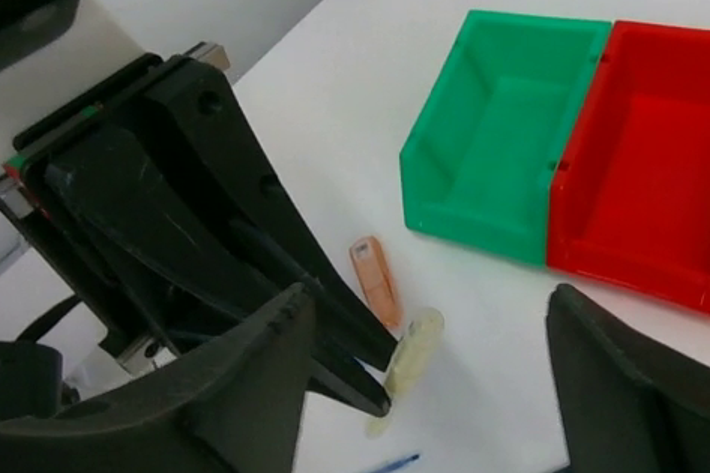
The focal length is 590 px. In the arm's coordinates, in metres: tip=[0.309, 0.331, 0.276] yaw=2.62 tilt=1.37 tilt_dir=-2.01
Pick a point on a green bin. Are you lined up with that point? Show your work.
Green bin: pixel (499, 135)
Where the gripper would land if it went straight down: (594, 443)
Gap right in the image ≈ -0.047 m
Gap up in the image ≈ 0.250 m
Image right, in the arm's axes = (cos(yaw), sin(yaw)) = (cos(2.62), sin(2.62)) = (-0.867, 0.498)
Image up, in the arm's axes = (-sin(yaw), cos(yaw)) = (-0.498, -0.867)
Move = gap right * image right + gap up * image up = -0.047 * (-0.867, 0.498) + 0.250 * (-0.498, -0.867) = (-0.084, -0.240) m
Target = tip + move = (0.309, 0.331) + (-0.084, -0.240) = (0.225, 0.091) m
Length of the move = sqrt((-0.084)^2 + (-0.240)^2) = 0.254 m
Lined up (within 0.02 m)? 0.254 >= 0.02, so no
